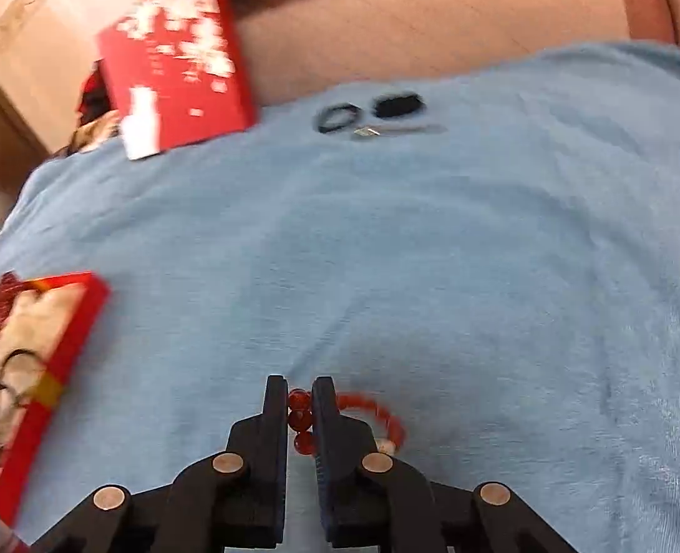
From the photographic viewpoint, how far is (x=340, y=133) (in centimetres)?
37.5

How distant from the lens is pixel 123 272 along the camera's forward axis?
34.7 centimetres

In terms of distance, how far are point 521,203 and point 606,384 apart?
0.449 feet

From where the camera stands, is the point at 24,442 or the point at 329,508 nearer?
the point at 329,508

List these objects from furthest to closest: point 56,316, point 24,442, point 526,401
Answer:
1. point 56,316
2. point 24,442
3. point 526,401

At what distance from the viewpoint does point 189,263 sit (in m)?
0.316

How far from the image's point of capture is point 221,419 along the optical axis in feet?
0.696

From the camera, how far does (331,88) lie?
0.495m

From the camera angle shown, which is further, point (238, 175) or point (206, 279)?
point (238, 175)

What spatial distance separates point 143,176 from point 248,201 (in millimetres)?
257

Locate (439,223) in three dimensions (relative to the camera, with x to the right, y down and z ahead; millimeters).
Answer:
(69, -36, 258)

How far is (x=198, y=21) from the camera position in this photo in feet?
1.307

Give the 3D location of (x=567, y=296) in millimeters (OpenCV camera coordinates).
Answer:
(131, 10, 193)

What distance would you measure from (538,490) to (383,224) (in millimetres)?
198

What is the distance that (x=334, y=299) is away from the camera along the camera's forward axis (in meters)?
0.246

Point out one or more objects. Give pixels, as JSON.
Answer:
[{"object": "red bead bracelet", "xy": [363, 406]}]

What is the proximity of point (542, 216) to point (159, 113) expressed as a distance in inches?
20.34

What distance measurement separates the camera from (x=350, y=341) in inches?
8.85
